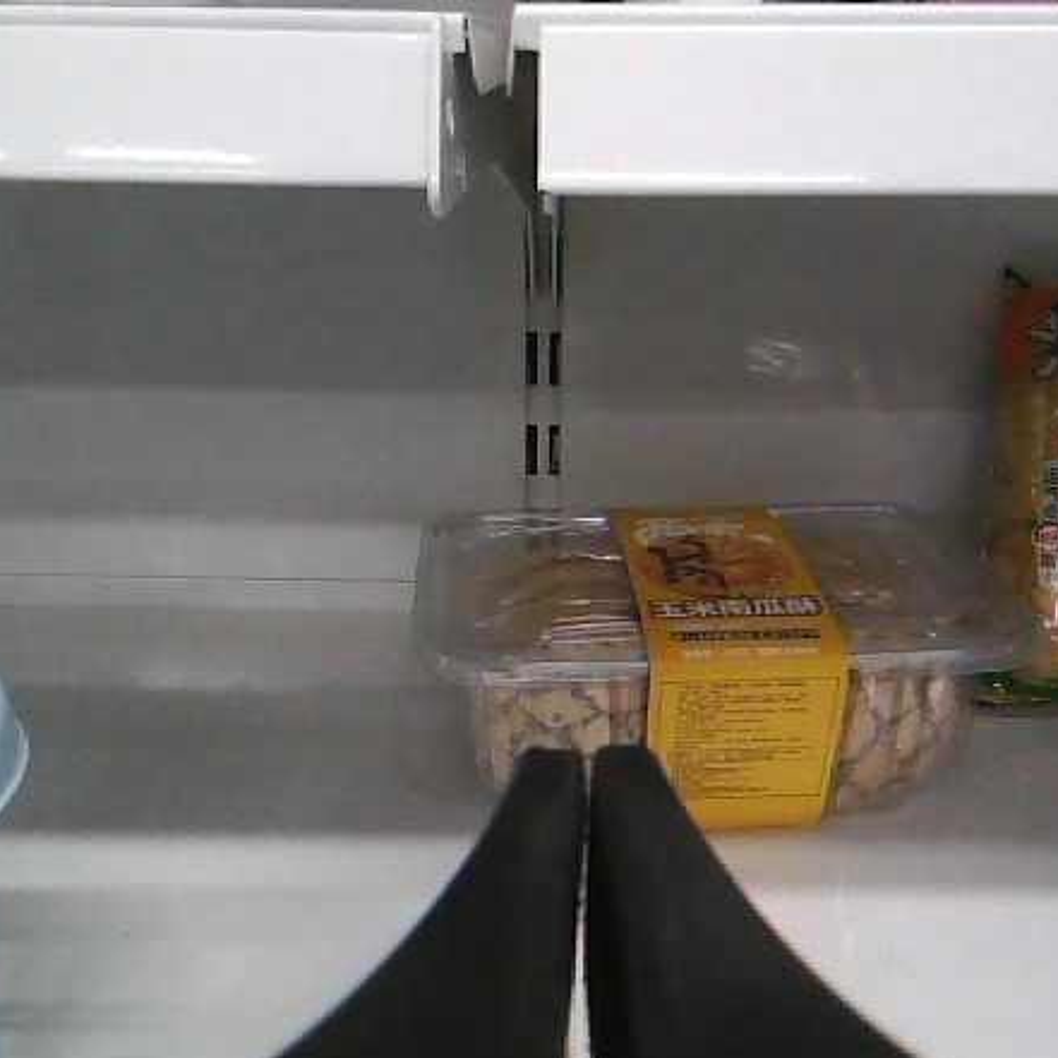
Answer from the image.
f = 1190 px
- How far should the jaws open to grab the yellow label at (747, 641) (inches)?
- 2.8 inches
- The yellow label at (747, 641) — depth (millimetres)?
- 434 millimetres
